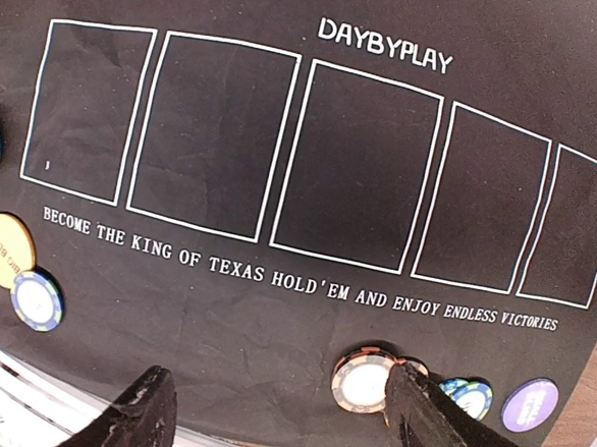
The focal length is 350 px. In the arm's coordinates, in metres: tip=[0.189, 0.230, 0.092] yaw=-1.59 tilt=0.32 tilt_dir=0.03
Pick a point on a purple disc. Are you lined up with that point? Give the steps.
Purple disc: at (530, 405)
Spot straight below the gripper: (282, 293)
Offset right in the image ≈ 0.178 m
Offset up in the image ≈ -0.103 m
Image right, in the arm's axes = (cos(yaw), sin(yaw)) = (cos(-1.59), sin(-1.59)) = (-0.019, -1.000)
Image up, in the arm's axes = (-sin(yaw), cos(yaw)) = (1.000, -0.019)
Move = offset right × image right + offset up × image up = 0.178 × (-0.019, -1.000) + (-0.103) × (1.000, -0.019) = (-0.106, -0.176) m
Goal = tip + move = (0.189, 0.230) + (-0.106, -0.176) = (0.083, 0.054) m
Length of the move = √((-0.106)² + (-0.176)²) = 0.205 m
Lined up (within 0.02 m)? 0.205 ≥ 0.02, so no
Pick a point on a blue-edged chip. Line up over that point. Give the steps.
Blue-edged chip: at (37, 296)
Spot straight below the gripper: (282, 293)
Offset right in the image ≈ -0.148 m
Offset up in the image ≈ -0.008 m
Image right, in the arm's axes = (cos(yaw), sin(yaw)) = (cos(-1.59), sin(-1.59)) = (-0.019, -1.000)
Image up, in the arm's axes = (-sin(yaw), cos(yaw)) = (1.000, -0.019)
Move = offset right × image right + offset up × image up = -0.148 × (-0.019, -1.000) + (-0.008) × (1.000, -0.019) = (-0.005, 0.148) m
Goal = tip + move = (0.189, 0.230) + (-0.005, 0.148) = (0.184, 0.378) m
Length of the move = √((-0.005)² + 0.148²) = 0.148 m
Lined up to begin with (within 0.02 m)? 0.148 ≥ 0.02, so no
